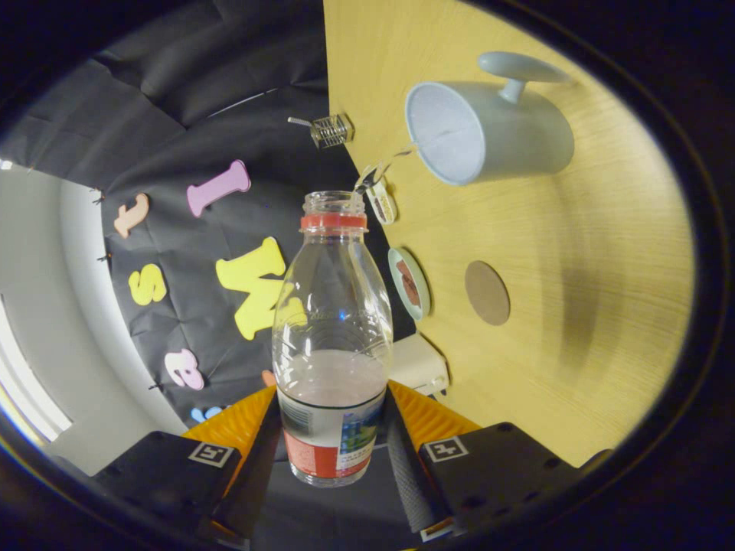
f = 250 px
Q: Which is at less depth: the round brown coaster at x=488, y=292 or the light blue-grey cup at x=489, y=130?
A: The light blue-grey cup, it seems.
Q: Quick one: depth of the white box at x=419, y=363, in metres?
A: It's 0.541 metres away.
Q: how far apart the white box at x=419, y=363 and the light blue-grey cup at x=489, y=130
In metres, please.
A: About 0.551 metres apart.
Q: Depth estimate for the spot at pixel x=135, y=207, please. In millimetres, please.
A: The spot at pixel x=135, y=207 sits about 798 millimetres away.
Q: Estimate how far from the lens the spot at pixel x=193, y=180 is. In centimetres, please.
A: It's 78.2 centimetres away.
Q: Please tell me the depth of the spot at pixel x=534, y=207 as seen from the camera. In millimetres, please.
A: About 181 millimetres from the camera.
